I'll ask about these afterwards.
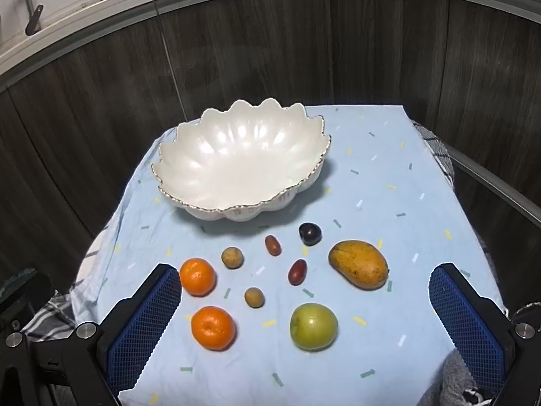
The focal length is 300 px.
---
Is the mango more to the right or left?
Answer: right
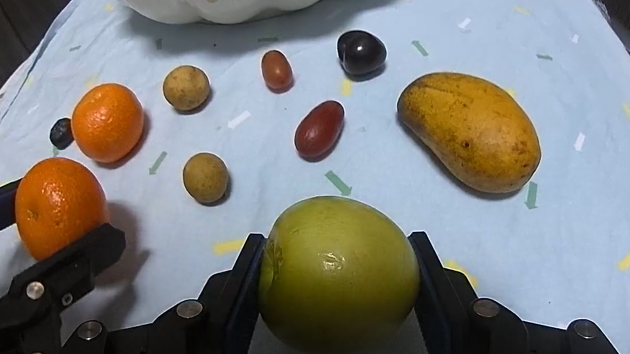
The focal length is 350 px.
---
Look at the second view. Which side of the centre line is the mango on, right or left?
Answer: right
